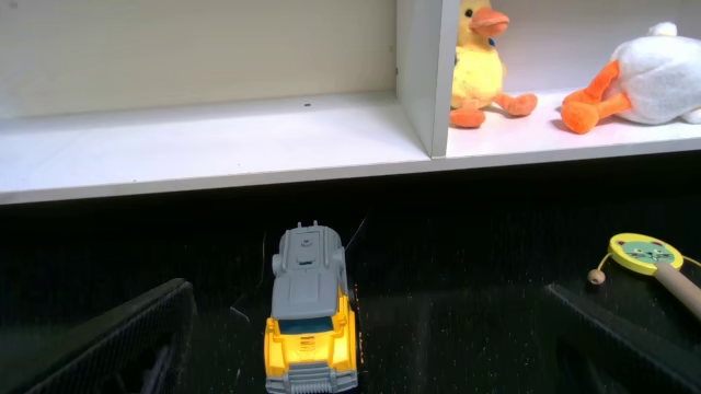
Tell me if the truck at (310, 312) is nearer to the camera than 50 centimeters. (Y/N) Y.
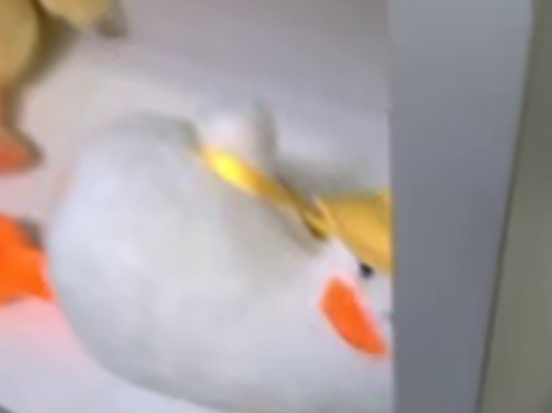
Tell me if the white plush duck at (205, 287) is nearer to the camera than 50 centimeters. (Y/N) Y.
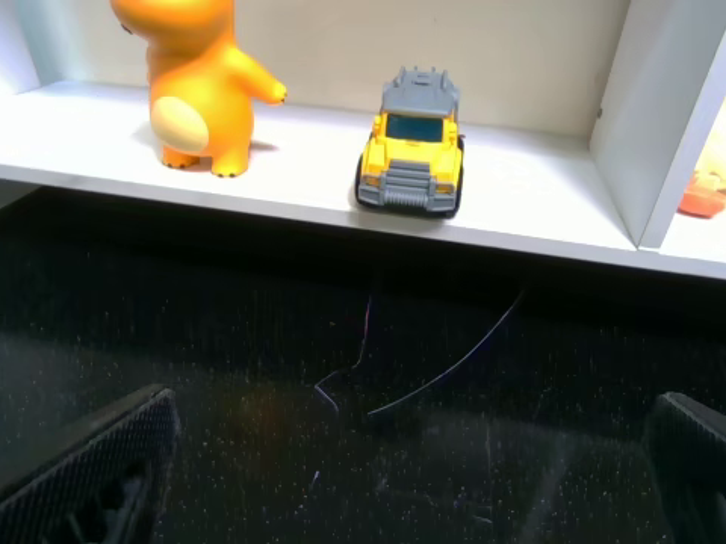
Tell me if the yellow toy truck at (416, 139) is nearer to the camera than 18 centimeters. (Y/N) N.
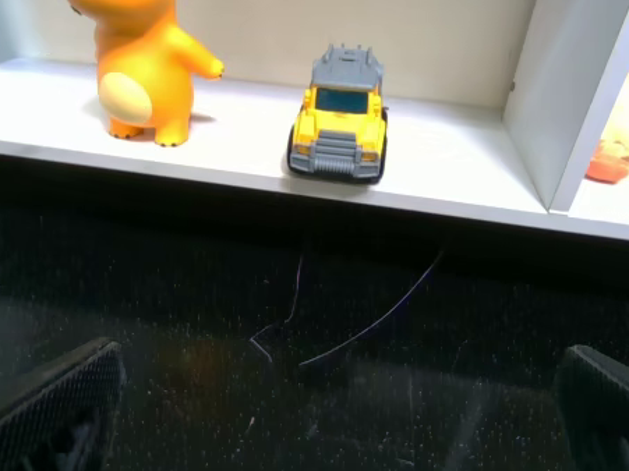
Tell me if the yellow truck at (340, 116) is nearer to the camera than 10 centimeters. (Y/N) N.
